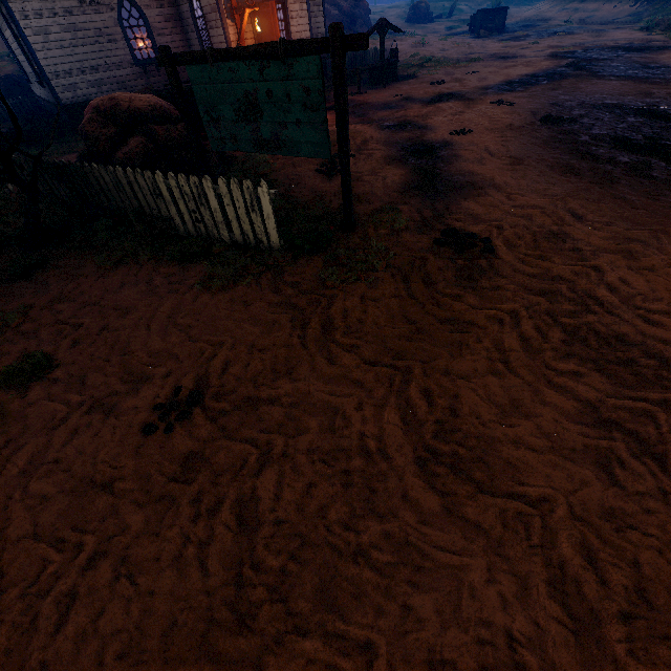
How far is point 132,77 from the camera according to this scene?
14.5m

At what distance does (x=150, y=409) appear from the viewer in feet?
10.1

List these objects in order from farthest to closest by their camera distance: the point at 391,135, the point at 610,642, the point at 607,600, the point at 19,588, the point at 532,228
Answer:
the point at 391,135 > the point at 532,228 > the point at 19,588 > the point at 607,600 > the point at 610,642

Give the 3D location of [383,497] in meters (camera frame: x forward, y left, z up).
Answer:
(2.30, -0.33, -1.11)

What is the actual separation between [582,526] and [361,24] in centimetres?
5082

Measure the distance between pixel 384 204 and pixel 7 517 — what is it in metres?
5.84

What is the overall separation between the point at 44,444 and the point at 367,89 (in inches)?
697

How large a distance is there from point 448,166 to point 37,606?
322 inches

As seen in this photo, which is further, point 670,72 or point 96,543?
point 670,72

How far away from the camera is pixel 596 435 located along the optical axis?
2482 mm

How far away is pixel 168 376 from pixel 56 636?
195cm

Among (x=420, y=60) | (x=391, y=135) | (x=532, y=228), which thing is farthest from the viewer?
(x=420, y=60)

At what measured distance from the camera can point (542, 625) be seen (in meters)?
1.76

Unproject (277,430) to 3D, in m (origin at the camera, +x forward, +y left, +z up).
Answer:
(2.78, 0.48, -0.79)

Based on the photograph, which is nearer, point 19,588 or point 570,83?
point 19,588

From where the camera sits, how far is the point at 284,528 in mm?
2229

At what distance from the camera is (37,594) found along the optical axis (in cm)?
210

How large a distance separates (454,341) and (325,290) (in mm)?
1631

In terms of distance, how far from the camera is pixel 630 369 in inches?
113

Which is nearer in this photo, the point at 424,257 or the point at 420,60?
the point at 424,257

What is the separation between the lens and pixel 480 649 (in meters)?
1.71

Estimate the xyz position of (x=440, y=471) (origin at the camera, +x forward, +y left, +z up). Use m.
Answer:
(2.38, -0.75, -0.96)

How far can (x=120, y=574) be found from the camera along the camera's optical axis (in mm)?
2137
